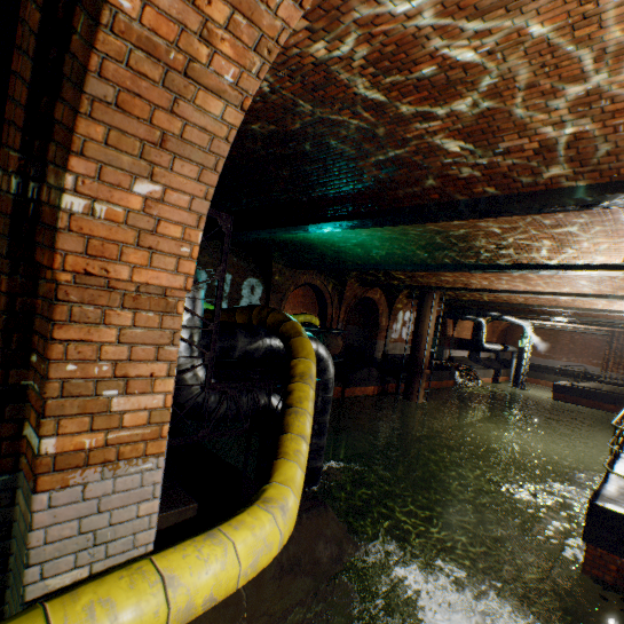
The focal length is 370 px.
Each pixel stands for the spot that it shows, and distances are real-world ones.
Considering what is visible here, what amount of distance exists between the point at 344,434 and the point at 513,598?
853 cm

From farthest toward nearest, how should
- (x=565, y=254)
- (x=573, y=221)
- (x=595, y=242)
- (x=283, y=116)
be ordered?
(x=565, y=254) → (x=595, y=242) → (x=573, y=221) → (x=283, y=116)

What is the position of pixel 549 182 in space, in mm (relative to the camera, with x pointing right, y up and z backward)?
(2912, 1580, -4808)

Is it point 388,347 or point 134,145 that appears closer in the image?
point 134,145

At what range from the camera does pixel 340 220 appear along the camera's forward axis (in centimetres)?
719

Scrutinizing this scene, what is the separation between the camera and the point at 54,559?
5.67 ft

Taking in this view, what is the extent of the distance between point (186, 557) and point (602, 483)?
8.44m

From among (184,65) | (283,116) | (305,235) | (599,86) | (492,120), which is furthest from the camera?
(305,235)

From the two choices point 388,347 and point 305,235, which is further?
point 388,347

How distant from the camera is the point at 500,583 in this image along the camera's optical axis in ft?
37.6

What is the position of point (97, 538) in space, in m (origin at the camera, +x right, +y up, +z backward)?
(-1.18, -1.25, -1.88)

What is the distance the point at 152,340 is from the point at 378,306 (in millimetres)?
21328

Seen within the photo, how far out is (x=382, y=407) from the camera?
20386mm

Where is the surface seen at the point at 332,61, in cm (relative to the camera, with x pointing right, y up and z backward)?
(17, 225, -345)

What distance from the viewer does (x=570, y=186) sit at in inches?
187

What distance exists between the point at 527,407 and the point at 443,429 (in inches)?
669

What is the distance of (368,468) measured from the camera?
1805 centimetres

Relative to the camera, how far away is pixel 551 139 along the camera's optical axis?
13.6 ft

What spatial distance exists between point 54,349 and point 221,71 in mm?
1522

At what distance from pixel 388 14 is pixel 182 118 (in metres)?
2.03

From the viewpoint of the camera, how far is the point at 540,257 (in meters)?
8.99

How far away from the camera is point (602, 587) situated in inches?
231

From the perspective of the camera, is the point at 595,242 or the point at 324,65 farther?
the point at 595,242
